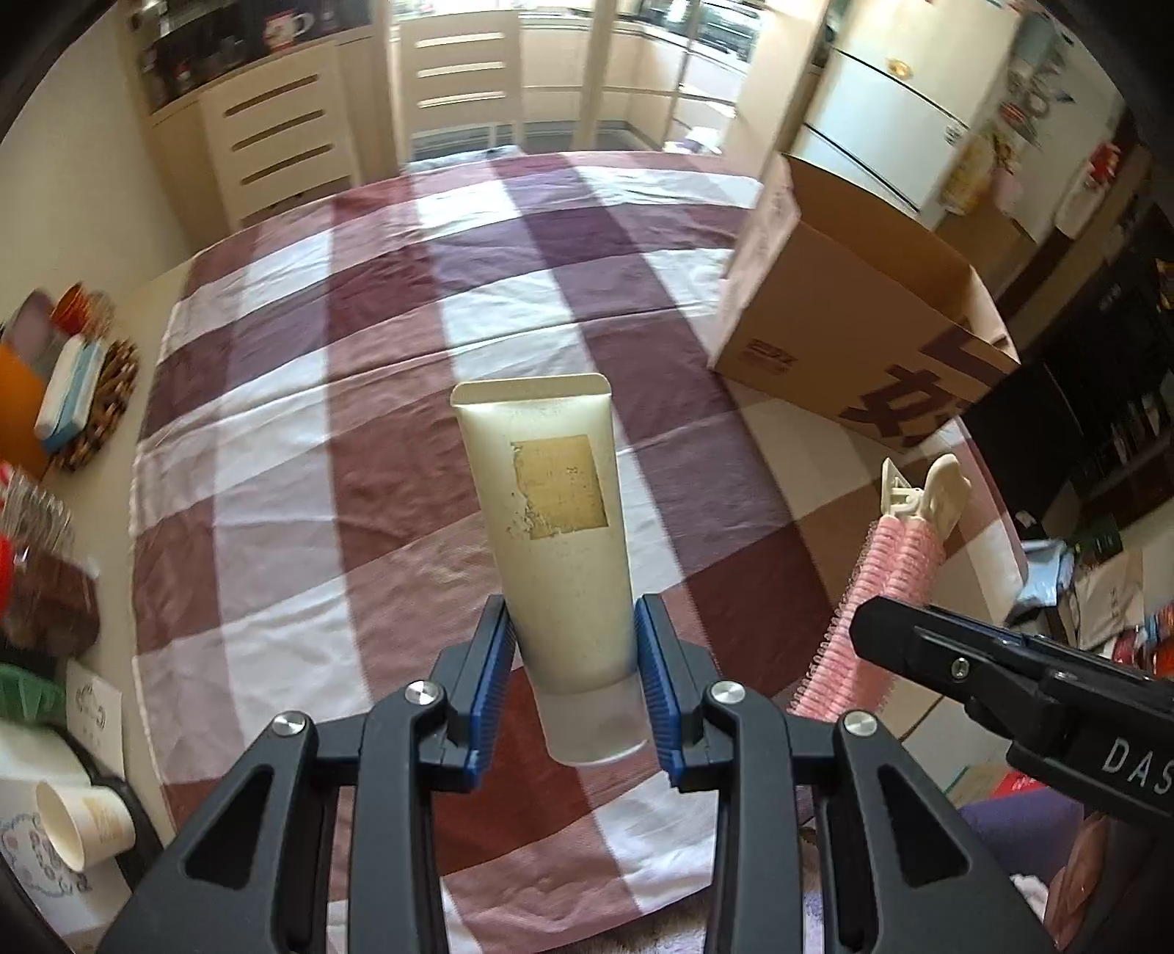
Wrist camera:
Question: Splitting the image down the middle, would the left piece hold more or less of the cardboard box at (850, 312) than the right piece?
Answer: less

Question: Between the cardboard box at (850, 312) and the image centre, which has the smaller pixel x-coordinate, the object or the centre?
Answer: the centre

